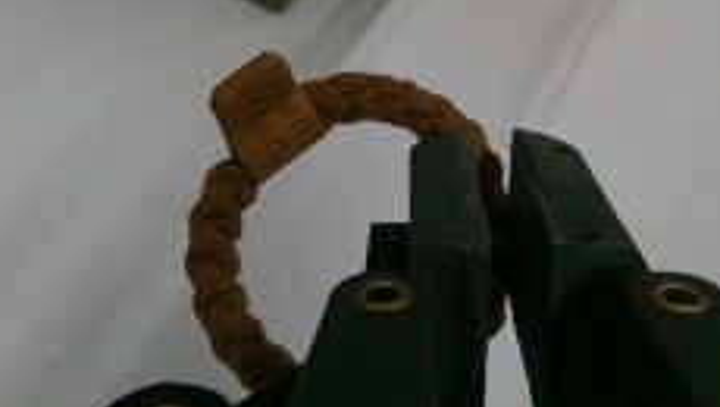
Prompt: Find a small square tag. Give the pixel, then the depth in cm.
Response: (267,114), 9 centimetres

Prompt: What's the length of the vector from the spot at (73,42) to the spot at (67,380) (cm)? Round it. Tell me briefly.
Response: approx 11 centimetres

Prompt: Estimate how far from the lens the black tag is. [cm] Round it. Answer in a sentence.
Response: This image doesn't seem to have a black tag in it.

